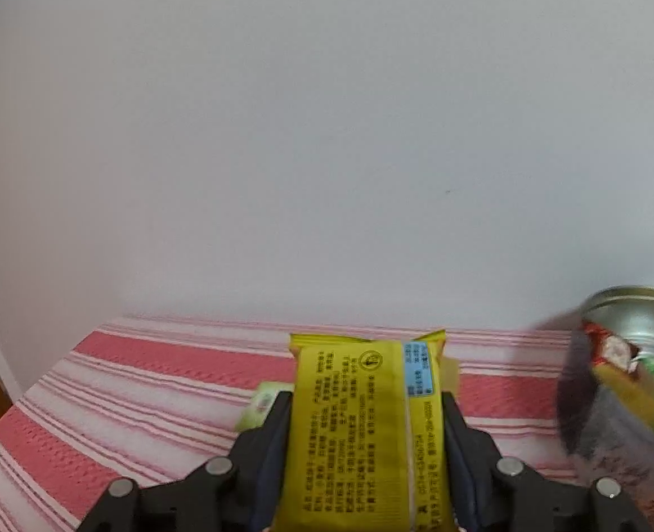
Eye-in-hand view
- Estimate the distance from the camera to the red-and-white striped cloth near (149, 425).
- 25.6 cm
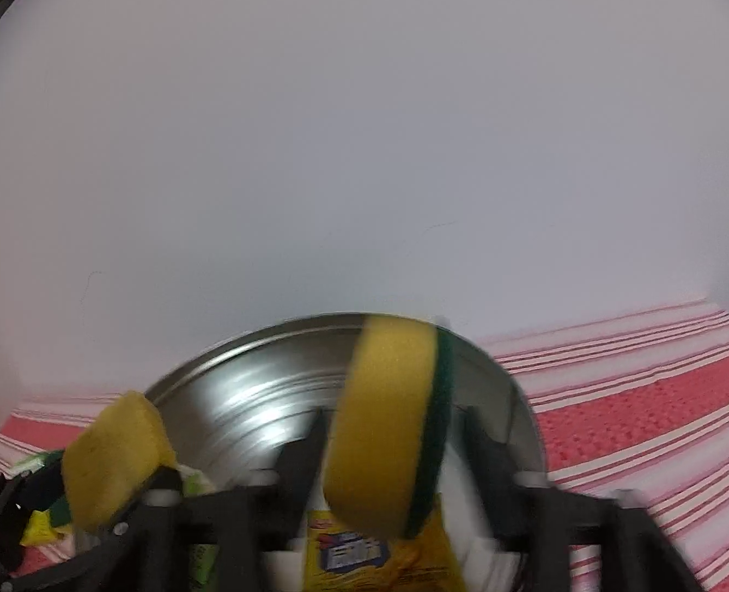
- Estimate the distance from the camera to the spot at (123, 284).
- 33.2 cm
